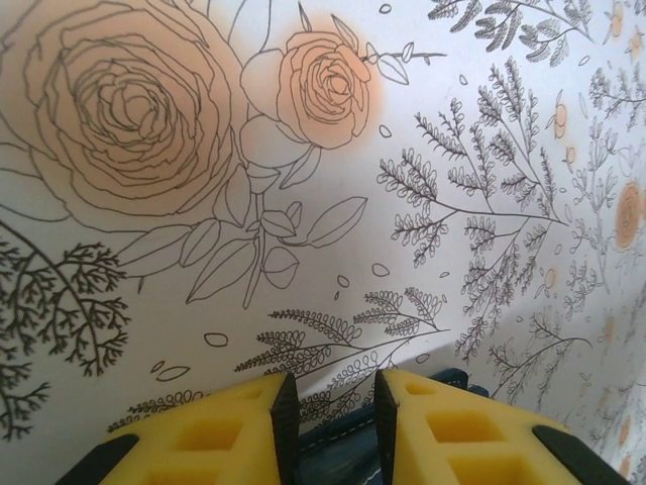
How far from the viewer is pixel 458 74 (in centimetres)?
11.8

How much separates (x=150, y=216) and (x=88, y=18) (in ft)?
0.108

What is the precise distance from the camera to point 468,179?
128mm

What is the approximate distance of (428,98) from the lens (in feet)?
0.366

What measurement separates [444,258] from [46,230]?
10.4 cm

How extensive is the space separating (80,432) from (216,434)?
0.077 feet

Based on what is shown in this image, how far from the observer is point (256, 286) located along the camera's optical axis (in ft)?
0.282

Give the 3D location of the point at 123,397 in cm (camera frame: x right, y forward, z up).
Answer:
(-3.8, 7.2, -2.9)

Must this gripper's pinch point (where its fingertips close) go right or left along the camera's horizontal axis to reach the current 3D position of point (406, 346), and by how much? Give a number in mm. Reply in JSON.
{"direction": "right", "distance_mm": 22}

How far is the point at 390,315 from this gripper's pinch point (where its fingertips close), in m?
0.029

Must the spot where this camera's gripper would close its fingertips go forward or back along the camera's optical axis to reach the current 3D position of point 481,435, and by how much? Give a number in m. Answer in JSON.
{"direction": "back", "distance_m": 0.025}

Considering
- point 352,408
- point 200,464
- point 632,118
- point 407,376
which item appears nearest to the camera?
point 200,464

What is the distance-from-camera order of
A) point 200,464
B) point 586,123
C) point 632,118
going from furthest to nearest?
point 632,118 > point 586,123 > point 200,464

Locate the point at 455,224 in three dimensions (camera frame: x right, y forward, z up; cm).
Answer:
(4.2, 12.6, 0.6)

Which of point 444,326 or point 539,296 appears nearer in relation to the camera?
point 444,326

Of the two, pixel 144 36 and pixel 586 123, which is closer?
pixel 144 36

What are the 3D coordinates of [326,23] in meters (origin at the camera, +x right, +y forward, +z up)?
(0.000, 0.088, 0.050)

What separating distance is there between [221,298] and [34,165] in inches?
1.55

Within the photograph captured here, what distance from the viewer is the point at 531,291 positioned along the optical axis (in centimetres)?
16.5

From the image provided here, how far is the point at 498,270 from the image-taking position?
0.146 metres

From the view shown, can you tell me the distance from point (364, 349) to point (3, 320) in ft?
0.261

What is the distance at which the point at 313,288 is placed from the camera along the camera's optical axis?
9.5 cm

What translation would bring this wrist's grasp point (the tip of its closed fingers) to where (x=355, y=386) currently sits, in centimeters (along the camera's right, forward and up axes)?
(0.6, 1.4, -0.5)

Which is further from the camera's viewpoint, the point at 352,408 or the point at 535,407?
the point at 535,407

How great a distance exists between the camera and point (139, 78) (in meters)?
0.067

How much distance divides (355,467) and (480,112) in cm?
11.2

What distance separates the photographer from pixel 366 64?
9.7cm
